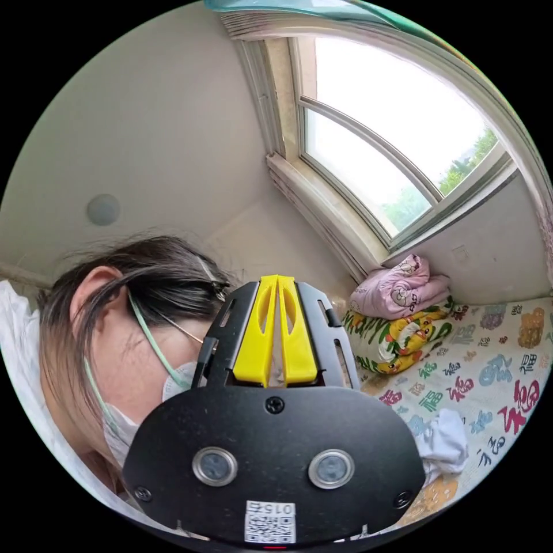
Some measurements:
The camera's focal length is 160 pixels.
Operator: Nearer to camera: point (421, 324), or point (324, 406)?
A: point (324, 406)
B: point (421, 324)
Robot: A
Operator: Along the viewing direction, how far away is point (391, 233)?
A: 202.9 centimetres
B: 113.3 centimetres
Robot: B
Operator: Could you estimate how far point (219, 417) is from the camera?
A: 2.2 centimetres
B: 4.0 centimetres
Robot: B
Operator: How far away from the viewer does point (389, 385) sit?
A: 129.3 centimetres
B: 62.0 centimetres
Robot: B
